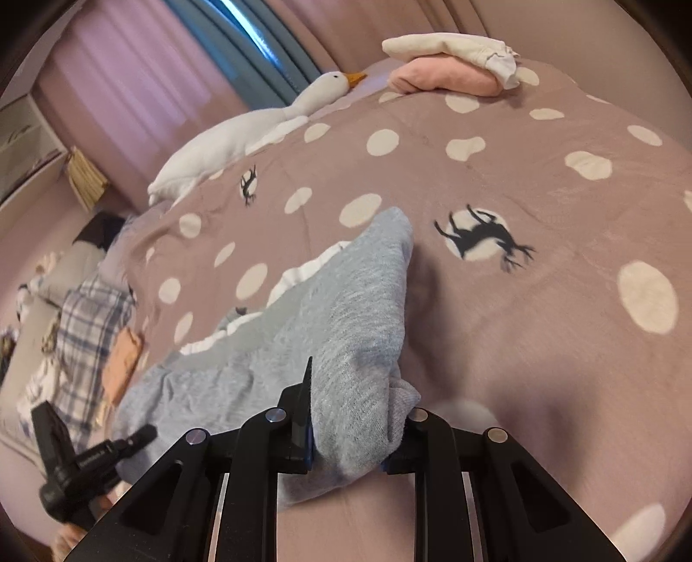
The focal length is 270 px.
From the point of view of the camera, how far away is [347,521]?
0.455 feet

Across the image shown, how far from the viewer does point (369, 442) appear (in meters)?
0.070

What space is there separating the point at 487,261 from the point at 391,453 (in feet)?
0.657

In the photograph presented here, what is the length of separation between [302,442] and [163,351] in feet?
1.780

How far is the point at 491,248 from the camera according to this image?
0.717 ft

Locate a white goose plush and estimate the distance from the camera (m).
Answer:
(268, 121), 0.705 m

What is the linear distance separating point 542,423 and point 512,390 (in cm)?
3.3

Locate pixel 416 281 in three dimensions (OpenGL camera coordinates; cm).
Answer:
(6.7, 1.5, -24.5)

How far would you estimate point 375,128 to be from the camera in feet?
1.534

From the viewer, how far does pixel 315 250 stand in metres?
0.368

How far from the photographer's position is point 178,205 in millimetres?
617

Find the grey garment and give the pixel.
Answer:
(346, 311)

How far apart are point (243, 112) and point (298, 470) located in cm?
149.1

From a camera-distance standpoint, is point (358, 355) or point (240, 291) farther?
point (240, 291)

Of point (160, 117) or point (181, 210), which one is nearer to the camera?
point (181, 210)

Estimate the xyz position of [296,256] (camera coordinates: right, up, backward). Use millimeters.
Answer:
(-72, 59, -385)

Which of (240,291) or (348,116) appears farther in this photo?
(348,116)

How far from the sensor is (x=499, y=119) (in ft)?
1.098

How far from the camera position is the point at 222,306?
0.419 meters
